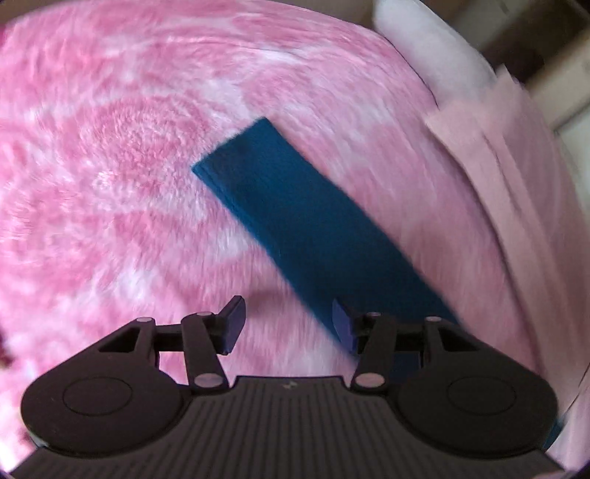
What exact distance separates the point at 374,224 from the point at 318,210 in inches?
2.51

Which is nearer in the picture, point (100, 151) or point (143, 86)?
point (100, 151)

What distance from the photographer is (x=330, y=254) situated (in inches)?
8.93

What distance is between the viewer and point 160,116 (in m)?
0.197

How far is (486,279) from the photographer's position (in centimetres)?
34.6

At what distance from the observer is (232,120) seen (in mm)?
232

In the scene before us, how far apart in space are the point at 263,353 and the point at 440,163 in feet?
1.296

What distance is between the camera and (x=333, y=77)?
0.335 meters

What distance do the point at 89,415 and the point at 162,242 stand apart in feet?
0.455

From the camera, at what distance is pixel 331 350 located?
19.7cm

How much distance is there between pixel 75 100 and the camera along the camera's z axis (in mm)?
161

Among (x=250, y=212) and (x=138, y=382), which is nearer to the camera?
(x=138, y=382)

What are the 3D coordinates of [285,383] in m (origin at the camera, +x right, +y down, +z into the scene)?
(-0.001, 0.036, 0.061)

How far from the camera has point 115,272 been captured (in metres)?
0.146

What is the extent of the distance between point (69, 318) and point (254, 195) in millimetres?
162

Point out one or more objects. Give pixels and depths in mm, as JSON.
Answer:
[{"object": "pink bedspread", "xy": [110, 147], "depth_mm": 168}]

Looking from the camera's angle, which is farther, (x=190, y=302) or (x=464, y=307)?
(x=464, y=307)

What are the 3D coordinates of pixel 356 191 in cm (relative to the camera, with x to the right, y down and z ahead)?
(6.6, -4.5, 27.3)
